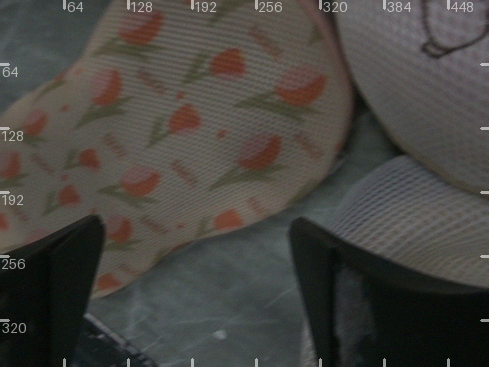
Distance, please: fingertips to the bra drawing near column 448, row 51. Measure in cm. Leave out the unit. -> 12.4
